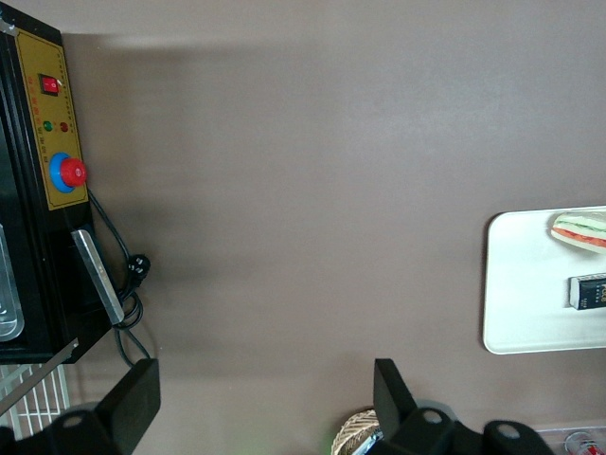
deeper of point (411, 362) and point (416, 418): Point (411, 362)
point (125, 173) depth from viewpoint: 57.1 cm
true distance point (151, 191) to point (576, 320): 75.1 cm
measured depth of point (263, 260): 60.7 cm
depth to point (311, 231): 59.8 cm
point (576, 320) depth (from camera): 63.7 cm
